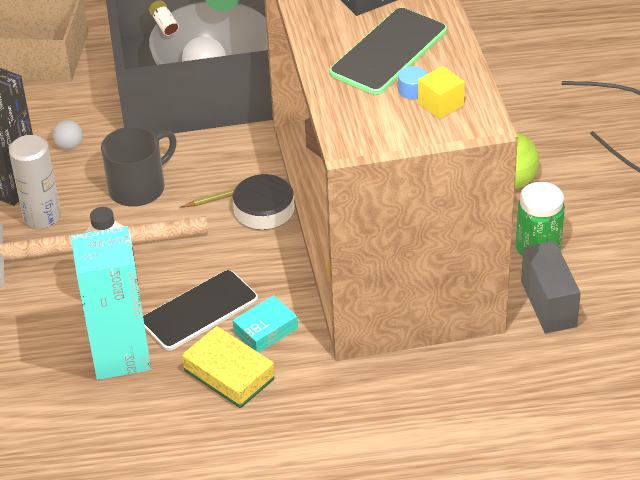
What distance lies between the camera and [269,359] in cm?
218.8

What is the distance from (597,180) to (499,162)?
452 millimetres

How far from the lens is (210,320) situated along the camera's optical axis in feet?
7.317

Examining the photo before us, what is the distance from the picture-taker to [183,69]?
2.438 m

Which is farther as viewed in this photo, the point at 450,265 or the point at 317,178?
the point at 317,178

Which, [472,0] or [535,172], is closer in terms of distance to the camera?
[535,172]

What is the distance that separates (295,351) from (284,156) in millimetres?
365

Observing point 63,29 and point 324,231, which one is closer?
point 324,231

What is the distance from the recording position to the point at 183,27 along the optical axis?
2.625m

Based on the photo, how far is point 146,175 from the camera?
7.787ft

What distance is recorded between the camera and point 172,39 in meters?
2.614

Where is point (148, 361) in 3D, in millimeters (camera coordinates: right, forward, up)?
(-219, 2169, -155)

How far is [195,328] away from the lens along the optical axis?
2221mm

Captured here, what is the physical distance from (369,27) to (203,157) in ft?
1.413

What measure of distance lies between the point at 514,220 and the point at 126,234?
57.6cm

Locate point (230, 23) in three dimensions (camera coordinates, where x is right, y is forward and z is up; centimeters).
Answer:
(-13.8, 263.3, 33.5)

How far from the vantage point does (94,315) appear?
6.866 feet
